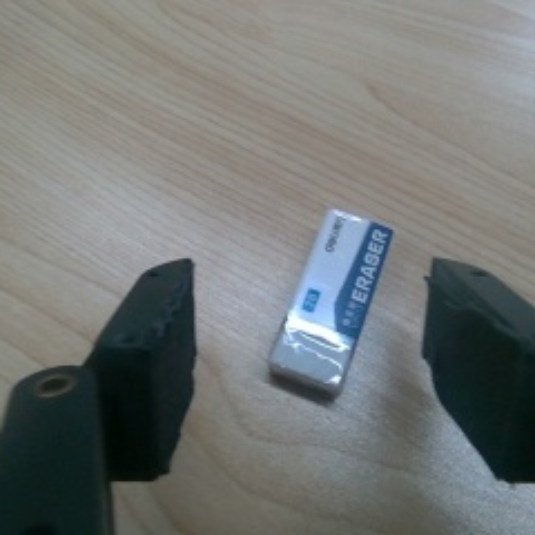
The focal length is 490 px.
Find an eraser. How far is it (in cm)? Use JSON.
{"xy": [313, 348], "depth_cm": 11.0}
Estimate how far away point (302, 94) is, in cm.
15.5
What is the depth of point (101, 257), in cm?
13.4
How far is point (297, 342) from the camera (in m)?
0.111
